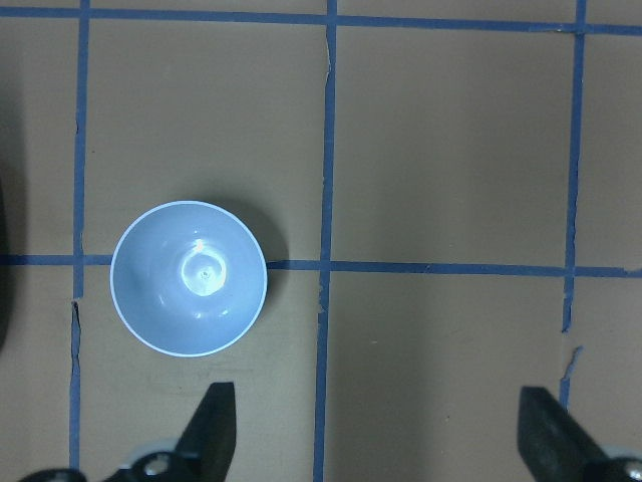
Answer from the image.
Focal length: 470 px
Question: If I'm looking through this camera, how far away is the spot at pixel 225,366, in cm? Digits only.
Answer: 46.3

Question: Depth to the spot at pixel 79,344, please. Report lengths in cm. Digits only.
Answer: 46.1

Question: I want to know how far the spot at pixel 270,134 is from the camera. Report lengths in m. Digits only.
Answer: 0.455

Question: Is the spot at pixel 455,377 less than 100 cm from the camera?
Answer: Yes.

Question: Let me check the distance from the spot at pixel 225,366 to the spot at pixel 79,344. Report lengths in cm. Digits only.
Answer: 14.6

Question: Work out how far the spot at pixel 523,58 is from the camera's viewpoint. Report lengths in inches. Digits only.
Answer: 17.8

